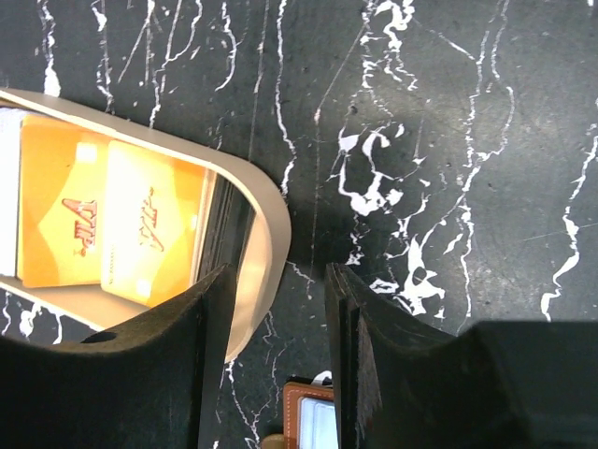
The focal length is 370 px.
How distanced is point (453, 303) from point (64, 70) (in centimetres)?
24.5

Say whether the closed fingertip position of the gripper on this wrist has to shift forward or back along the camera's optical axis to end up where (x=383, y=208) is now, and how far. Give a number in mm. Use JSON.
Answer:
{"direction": "forward", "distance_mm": 30}

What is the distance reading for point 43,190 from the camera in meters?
0.18

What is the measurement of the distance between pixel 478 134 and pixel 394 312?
0.359ft

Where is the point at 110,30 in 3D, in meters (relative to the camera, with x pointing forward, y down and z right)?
(0.192, -0.104, -0.100)

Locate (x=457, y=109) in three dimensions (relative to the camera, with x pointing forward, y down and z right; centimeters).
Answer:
(16.1, -5.2, 7.0)

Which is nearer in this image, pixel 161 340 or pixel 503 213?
pixel 161 340

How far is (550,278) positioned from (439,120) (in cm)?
8.9

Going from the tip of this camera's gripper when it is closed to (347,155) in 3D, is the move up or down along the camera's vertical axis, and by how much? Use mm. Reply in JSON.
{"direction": "up", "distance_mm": 52}

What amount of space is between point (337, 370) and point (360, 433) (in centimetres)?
3.4

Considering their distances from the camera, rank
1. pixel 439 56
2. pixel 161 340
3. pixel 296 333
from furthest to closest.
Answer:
1. pixel 296 333
2. pixel 439 56
3. pixel 161 340

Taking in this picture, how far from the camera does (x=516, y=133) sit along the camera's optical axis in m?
0.16

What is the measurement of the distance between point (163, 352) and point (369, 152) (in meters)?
0.14

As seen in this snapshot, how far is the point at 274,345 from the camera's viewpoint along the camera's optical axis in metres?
0.21

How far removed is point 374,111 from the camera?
0.557ft

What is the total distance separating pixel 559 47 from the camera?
0.15 m

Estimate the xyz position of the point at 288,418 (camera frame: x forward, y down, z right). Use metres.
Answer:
(0.215, 0.112, -0.007)

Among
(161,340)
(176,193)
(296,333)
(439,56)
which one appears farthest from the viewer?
(296,333)

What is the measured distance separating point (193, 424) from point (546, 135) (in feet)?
0.56

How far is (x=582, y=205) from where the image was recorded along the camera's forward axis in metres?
0.16

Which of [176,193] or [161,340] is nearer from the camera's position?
[161,340]

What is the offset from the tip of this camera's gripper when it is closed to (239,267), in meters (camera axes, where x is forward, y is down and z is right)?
(0.049, 0.005, -0.024)

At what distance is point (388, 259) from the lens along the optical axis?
18.5cm

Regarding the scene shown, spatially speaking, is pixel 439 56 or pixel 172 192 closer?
pixel 439 56

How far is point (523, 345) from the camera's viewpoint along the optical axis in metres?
0.03

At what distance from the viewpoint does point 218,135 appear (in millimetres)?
191

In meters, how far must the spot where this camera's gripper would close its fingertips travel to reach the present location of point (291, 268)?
0.05
